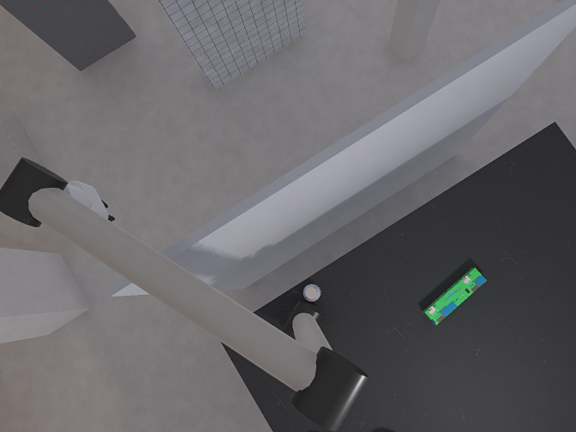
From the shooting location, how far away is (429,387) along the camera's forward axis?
4.429 feet

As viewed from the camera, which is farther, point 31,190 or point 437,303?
point 437,303

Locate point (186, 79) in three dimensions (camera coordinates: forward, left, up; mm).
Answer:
(2451, 479, 645)

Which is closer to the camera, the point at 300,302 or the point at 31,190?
the point at 31,190

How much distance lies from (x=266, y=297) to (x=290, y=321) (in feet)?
3.334

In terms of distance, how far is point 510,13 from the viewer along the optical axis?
92.37 inches

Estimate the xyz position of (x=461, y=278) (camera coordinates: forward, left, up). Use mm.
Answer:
(1364, -464, -166)

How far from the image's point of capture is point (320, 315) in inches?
49.80

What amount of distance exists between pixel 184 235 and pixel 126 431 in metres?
0.885

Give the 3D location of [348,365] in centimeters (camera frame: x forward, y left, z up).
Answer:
(68.9, -8.1, -20.0)

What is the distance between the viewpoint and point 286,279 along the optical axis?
2.283m

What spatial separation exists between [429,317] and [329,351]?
27.90 inches

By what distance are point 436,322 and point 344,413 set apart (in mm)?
729

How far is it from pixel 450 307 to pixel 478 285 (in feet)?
0.311

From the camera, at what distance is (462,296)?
1.339 meters

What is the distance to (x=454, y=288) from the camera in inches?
52.90

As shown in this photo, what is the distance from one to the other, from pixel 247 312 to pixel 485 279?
84.0 cm

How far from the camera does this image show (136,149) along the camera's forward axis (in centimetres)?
242.9

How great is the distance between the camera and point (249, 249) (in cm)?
139.1

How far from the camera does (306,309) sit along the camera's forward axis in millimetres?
1261
